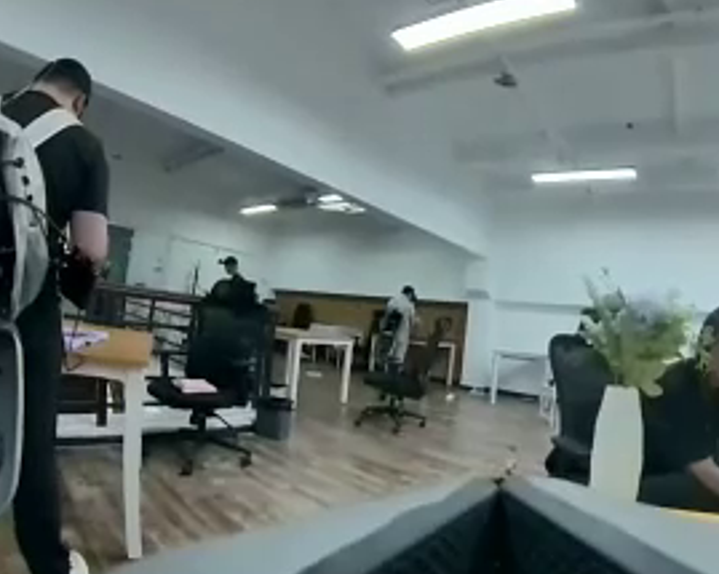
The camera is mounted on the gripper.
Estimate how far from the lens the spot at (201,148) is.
I'd estimate 5.05 m.

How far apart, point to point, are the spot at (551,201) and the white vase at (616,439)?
Around 5.26 m.

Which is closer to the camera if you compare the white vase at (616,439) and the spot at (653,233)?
The white vase at (616,439) is the nearer one.

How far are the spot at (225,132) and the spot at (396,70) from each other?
About 1.85 m apart.

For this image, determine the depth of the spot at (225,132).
About 2.87 m from the camera.

